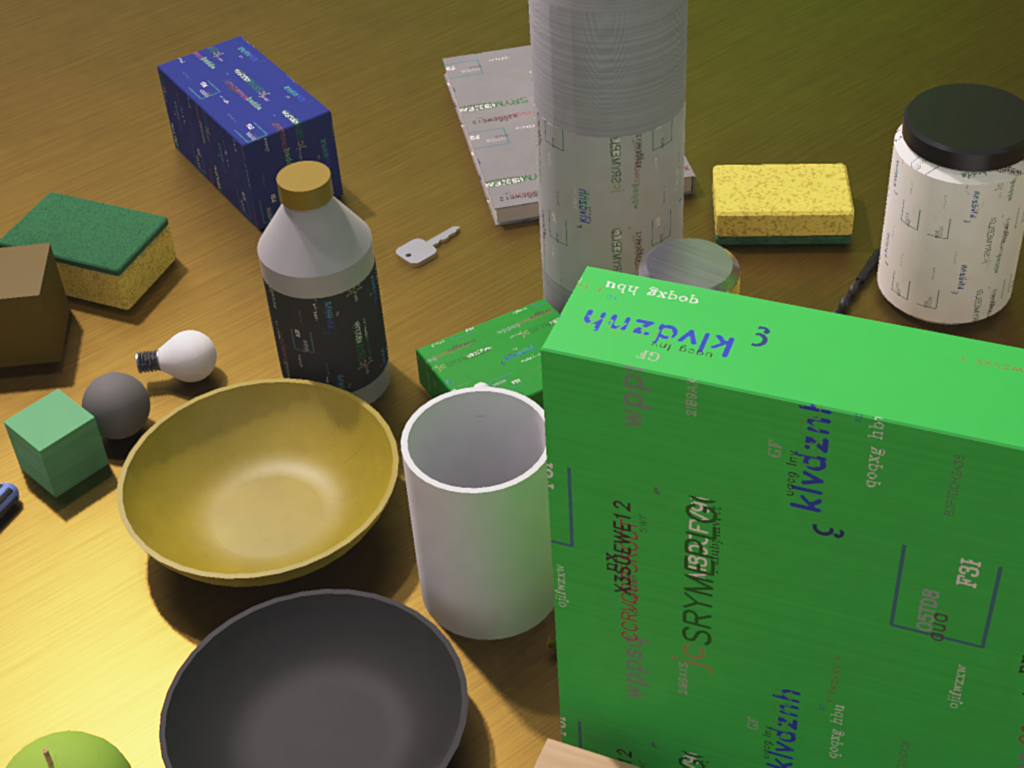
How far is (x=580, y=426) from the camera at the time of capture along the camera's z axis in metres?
0.608

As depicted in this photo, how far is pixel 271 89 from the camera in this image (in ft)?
3.629

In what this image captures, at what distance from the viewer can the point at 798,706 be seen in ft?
2.198

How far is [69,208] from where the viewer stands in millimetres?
1073

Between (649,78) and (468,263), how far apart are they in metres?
0.238

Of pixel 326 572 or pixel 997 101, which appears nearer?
pixel 326 572

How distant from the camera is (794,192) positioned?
1056 millimetres

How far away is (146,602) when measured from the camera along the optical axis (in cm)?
85.1

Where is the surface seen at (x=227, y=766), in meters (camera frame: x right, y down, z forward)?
(-0.137, 0.184, 0.762)

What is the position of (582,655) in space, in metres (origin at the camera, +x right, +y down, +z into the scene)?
(0.031, 0.120, 0.702)

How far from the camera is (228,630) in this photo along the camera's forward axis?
0.799 metres

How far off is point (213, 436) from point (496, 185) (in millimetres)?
297

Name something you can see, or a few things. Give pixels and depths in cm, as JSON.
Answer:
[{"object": "box", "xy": [245, 124], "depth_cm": 107.4}, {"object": "bowl", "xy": [258, 481], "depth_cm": 91.0}]

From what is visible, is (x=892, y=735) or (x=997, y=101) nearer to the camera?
(x=892, y=735)

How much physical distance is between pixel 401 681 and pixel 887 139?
0.580 meters

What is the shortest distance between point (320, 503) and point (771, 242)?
1.190 ft

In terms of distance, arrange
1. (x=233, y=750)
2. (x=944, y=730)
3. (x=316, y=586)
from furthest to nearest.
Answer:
(x=316, y=586) → (x=233, y=750) → (x=944, y=730)

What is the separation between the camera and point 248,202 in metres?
1.094
